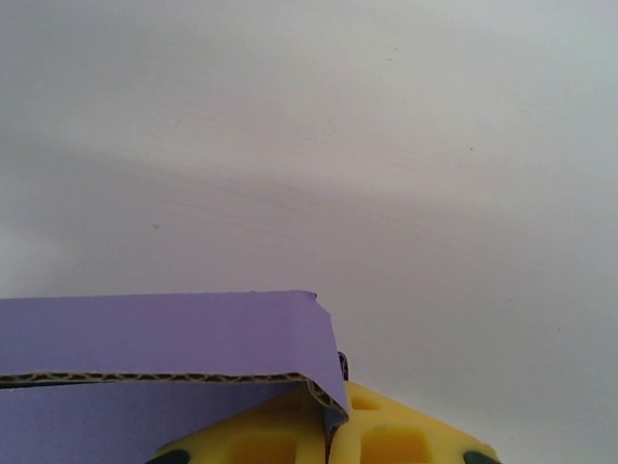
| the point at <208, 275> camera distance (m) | 0.191 |
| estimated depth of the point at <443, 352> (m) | 0.190 |
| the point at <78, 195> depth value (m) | 0.195 |
